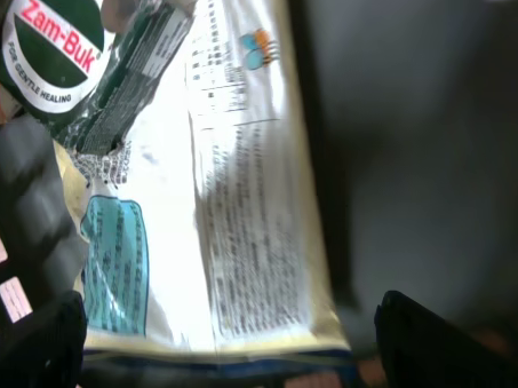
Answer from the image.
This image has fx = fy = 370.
In the left-right direction, the green packet near (92,32) is displaced from the claw by 4.5 cm to the left.
Measured from the camera, the green packet near (92,32) is 12.5 cm away.
The up/down offset of the green packet near (92,32) from the tool axis, in the end effector's frame, is 6.3 cm up.
